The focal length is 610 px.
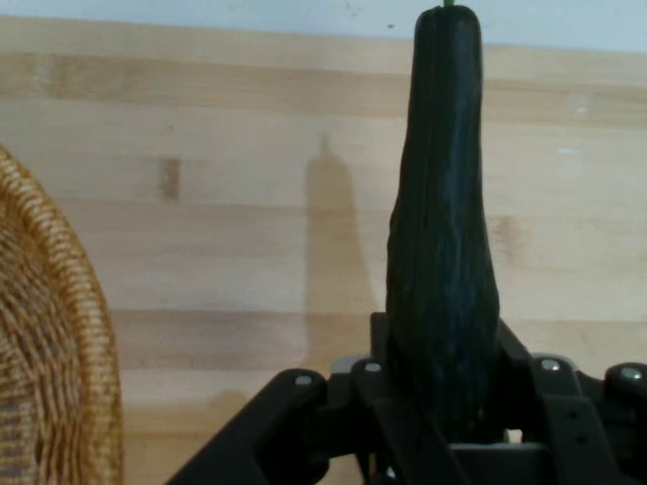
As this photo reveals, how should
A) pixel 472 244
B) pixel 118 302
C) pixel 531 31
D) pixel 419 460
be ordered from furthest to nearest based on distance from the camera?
pixel 531 31, pixel 118 302, pixel 472 244, pixel 419 460

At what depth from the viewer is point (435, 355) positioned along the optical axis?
14.4 cm

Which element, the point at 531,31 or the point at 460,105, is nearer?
the point at 460,105

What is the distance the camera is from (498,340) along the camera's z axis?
152 mm

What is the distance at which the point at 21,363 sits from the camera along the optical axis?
236 millimetres

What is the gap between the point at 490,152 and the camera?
294mm

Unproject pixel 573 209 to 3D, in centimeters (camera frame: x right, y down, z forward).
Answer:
(11.6, -1.5, 28.7)

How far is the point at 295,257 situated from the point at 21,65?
15.7cm

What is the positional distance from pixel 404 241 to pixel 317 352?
0.114 meters

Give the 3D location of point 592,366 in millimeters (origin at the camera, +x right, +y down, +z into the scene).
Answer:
(115, 53, 263)

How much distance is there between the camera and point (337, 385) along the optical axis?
0.142 metres

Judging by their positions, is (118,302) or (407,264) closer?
(407,264)

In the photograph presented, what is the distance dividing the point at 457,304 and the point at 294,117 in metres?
0.169

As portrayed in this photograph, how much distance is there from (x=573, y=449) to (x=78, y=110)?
257 millimetres

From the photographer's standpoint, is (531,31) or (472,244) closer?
(472,244)

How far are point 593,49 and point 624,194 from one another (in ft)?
0.270

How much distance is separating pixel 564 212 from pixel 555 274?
31 mm

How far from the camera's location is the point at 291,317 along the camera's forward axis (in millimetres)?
261

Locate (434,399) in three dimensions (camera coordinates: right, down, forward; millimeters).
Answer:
(26, 37, 142)

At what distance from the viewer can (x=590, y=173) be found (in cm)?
29.4

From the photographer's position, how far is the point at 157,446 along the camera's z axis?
0.788ft

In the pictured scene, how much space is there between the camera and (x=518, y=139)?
297 mm

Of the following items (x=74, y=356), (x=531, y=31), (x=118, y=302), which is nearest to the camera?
(x=74, y=356)
